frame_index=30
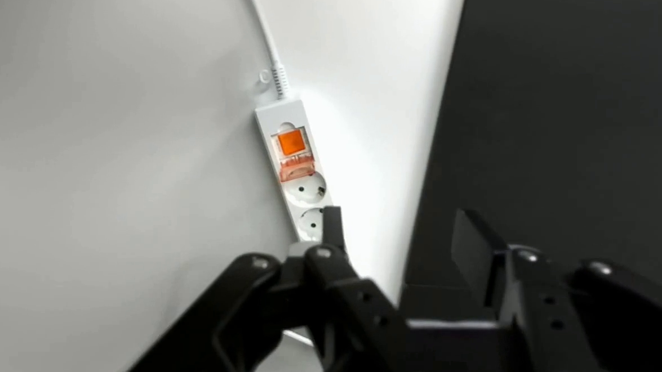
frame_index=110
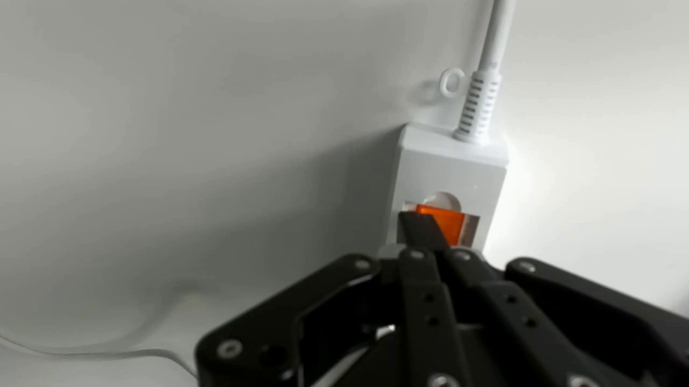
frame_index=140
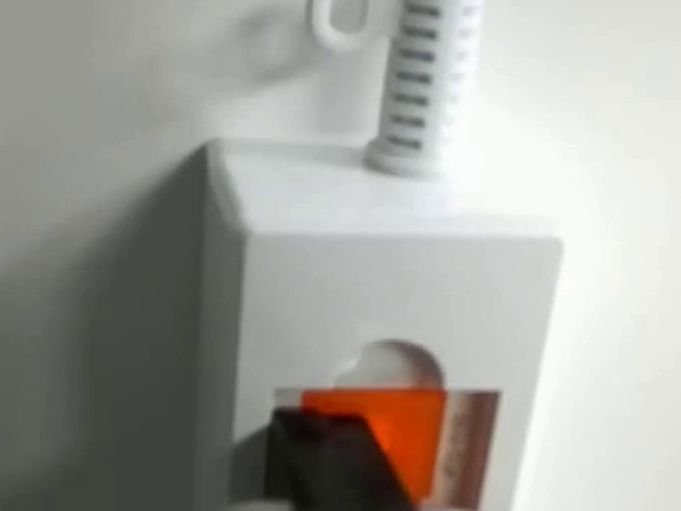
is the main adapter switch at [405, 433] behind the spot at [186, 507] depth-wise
No.
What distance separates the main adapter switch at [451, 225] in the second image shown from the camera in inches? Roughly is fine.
The main adapter switch at [451, 225] in the second image shown sits about 7 inches away.
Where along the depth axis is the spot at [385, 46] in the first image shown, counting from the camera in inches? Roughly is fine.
Roughly 15 inches from the viewpoint.
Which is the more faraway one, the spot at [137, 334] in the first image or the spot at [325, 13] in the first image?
Farther: the spot at [137, 334] in the first image
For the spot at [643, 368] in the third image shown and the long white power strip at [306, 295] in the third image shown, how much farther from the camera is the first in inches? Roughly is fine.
Just about 2 inches.
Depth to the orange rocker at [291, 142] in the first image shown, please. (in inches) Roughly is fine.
Estimated at 15 inches.
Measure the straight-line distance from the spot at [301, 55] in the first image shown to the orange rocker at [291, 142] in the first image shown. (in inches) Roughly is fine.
3 inches
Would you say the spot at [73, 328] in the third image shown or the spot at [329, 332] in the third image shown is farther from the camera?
I think the spot at [73, 328] in the third image shown.
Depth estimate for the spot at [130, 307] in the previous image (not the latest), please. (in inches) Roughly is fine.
About 13 inches.
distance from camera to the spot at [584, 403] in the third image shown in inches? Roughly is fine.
Estimated at 9 inches.
